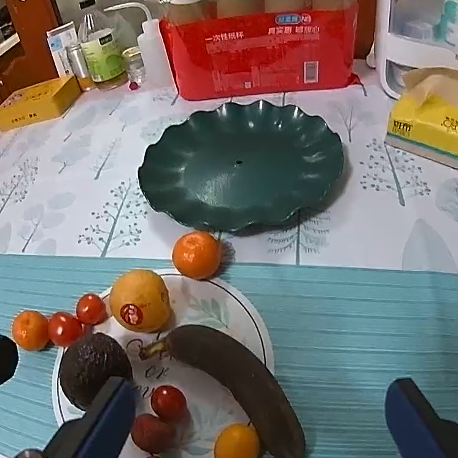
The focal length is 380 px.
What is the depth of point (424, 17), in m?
0.465
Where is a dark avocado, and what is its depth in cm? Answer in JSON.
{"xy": [93, 357], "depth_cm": 25.8}
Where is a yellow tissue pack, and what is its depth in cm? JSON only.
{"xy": [441, 119], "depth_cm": 39.2}
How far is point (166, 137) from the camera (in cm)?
46.3
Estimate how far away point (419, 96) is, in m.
0.397
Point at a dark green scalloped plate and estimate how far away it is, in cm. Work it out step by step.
Location: (239, 166)
Edges: (139, 181), (343, 149)
Size in the image = sqrt((343 - 139)^2 + (181 - 149)^2) = 206 px
Real size ≈ 24.2 cm
Depth = focal length * real size / size in the image = 380 * 24.2 / 206 = 44.6 cm
